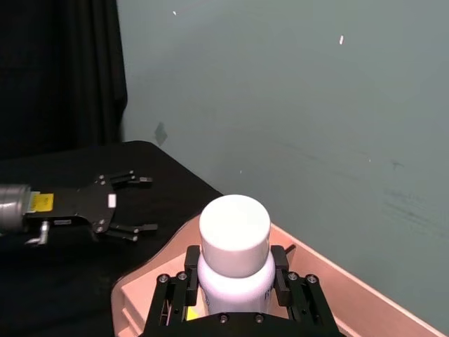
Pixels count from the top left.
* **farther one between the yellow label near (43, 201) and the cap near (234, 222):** the yellow label
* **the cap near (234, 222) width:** 3.0cm
